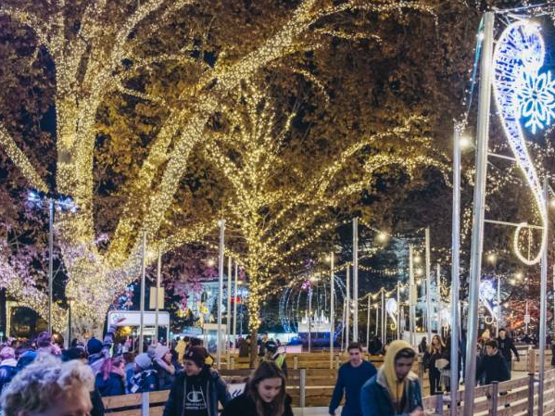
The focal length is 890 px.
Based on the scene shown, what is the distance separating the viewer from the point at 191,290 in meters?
61.3

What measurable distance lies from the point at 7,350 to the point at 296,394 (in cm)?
1015

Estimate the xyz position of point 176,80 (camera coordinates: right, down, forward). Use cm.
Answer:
(-300, -380, 2681)

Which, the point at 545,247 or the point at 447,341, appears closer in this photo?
the point at 545,247

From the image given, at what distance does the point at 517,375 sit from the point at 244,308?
3182 cm

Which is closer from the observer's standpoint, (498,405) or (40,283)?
(498,405)

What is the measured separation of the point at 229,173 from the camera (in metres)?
30.3

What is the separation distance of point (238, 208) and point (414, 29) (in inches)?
374

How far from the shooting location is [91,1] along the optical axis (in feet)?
71.5

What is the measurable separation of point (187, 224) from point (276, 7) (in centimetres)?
991

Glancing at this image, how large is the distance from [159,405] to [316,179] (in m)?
15.5

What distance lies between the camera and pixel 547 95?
45.9ft

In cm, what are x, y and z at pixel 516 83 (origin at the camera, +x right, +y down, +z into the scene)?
(344, -178, 1289)

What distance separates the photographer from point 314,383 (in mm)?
23554

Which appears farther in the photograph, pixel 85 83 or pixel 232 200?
pixel 232 200

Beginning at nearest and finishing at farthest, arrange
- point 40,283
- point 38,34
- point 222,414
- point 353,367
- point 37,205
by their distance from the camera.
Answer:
point 222,414
point 353,367
point 38,34
point 37,205
point 40,283

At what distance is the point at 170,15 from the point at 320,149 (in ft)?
27.2

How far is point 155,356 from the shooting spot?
1567 cm

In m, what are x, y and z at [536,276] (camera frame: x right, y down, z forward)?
(12.61, 3.33, 43.23)

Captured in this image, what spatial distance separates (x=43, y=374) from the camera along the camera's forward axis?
3160mm

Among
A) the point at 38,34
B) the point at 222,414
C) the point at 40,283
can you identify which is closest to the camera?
the point at 222,414

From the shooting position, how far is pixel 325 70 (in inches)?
1062

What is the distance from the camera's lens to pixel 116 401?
12133mm
